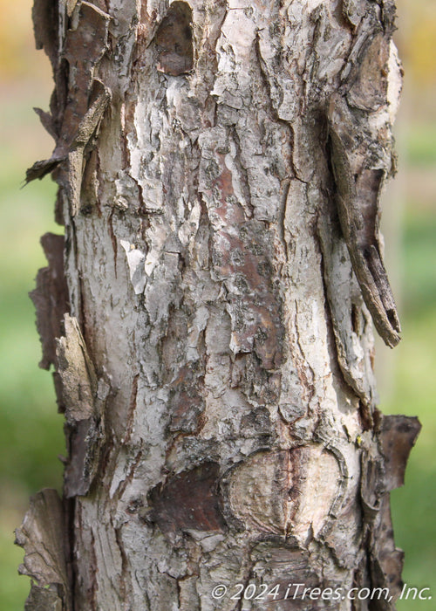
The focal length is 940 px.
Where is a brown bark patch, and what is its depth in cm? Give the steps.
Pixel: (51, 298)
Edges: (47, 367), (52, 233)
Apparent span = sqrt((52 - 47)^2 + (367 - 233)^2) = 134 px
Physical span: about 5.3 cm
Depth = focal length * physical span / apparent span = 940 * 5.3 / 134 = 37.2 cm
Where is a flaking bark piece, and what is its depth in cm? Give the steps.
Pixel: (361, 212)
Edges: (338, 95), (387, 345)
Apparent span = sqrt((387 - 338)^2 + (345 - 95)^2) = 255 px
Physical span: about 8.8 cm
Depth = focal length * physical span / apparent span = 940 * 8.8 / 255 = 32.4 cm
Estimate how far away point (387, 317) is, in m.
0.328
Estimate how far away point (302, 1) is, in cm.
31.2
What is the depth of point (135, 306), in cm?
32.7
